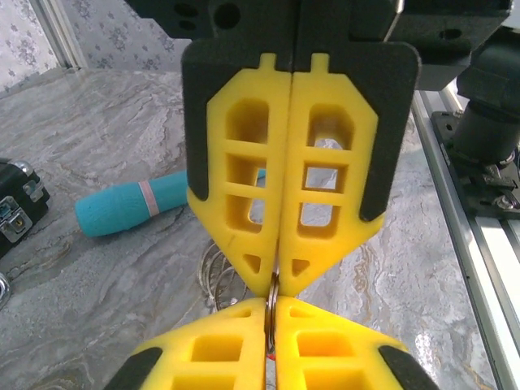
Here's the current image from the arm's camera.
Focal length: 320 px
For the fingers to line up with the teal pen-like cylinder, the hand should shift 12.9 cm to the left.
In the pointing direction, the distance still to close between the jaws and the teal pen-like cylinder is 19.6 cm.
